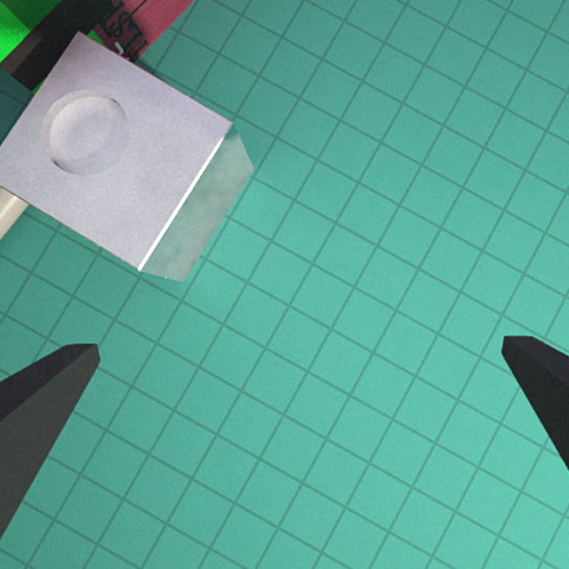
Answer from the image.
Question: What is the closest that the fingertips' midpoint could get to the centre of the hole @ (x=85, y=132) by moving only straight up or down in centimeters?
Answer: 9.9 cm

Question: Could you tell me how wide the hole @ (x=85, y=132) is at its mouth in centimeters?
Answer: 2.9 cm

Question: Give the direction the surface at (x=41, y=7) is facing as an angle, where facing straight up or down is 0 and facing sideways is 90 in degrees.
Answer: 90°

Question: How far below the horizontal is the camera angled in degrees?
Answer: 84°

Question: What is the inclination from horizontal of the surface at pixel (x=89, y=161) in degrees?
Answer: 0°

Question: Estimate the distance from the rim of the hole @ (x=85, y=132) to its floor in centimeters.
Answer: 0.5 cm

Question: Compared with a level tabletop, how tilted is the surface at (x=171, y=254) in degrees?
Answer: 90°

